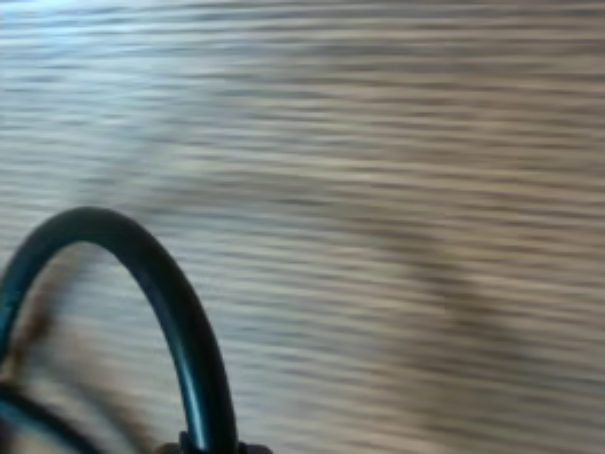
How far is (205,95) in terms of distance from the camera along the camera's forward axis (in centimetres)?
11.9

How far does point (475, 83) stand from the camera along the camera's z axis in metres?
0.108

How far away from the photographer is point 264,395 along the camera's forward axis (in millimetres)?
134

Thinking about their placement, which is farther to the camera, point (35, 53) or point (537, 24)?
point (35, 53)

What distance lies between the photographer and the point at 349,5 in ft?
0.358

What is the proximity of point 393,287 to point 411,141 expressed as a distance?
0.024 meters

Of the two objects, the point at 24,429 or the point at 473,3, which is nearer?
the point at 473,3

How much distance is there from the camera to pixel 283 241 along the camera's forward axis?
0.124 m

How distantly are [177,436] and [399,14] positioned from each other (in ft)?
0.286

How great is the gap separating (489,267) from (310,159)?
0.032 m

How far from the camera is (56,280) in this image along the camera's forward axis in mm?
139

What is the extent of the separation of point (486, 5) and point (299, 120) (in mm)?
32

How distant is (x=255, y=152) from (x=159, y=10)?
1.09 inches

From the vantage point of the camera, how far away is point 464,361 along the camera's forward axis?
12.2cm

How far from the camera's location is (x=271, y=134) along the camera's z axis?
11.8cm

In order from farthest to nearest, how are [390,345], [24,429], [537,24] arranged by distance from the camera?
[24,429] → [390,345] → [537,24]

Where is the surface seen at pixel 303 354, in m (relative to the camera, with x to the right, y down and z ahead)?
(0.000, 0.022, 0.129)

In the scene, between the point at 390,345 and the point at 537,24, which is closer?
the point at 537,24

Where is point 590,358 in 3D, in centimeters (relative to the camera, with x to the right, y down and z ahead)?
(4.2, 1.9, 11.6)

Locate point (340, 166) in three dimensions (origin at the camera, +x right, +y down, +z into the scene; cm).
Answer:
(0.6, -1.0, 11.7)

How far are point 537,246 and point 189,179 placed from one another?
5.6 centimetres

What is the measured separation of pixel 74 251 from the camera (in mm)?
135

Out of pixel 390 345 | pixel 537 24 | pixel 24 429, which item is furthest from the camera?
pixel 24 429
